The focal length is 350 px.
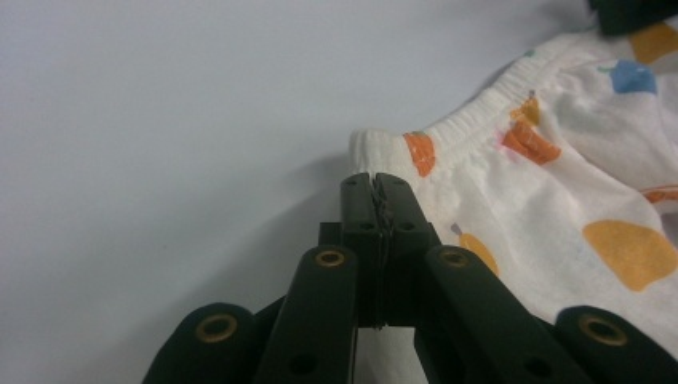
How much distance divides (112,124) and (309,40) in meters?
0.096

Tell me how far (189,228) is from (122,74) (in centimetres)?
7.8

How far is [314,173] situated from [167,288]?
65 mm

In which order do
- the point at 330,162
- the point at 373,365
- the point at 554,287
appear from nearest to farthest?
the point at 373,365, the point at 554,287, the point at 330,162

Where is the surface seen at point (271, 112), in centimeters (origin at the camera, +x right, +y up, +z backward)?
(-2.9, 3.4, -14.7)

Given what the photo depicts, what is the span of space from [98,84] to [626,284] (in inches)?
8.27

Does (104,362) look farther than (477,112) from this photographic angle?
No

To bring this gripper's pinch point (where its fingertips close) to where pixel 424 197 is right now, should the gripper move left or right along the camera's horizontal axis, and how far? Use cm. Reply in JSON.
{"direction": "right", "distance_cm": 2.2}

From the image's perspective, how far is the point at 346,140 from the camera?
5.76 inches

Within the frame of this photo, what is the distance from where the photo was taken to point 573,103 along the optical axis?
16.7 cm

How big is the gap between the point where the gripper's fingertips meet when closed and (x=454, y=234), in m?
0.031

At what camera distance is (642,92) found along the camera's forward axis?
16.8cm

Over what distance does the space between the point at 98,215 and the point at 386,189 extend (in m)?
0.097

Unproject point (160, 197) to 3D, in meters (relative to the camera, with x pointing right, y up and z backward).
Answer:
(-0.063, -0.002, -0.122)

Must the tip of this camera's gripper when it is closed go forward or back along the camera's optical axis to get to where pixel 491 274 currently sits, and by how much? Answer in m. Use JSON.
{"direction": "back", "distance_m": 0.046}

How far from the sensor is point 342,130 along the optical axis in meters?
0.149

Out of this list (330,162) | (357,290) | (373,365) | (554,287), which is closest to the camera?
(357,290)

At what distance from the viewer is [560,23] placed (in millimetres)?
217

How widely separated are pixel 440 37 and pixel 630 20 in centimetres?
9.3

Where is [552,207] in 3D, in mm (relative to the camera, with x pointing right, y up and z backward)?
(81, -6, -132)

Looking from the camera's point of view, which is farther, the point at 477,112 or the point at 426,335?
the point at 477,112

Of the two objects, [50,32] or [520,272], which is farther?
[50,32]

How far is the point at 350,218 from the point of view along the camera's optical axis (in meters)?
0.084

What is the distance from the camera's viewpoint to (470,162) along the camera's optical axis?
0.143 m

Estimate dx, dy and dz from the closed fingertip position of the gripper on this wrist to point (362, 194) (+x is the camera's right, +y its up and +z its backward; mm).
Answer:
(-3, 7, 18)

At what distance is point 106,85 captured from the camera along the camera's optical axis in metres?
0.141

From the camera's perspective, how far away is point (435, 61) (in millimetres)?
179
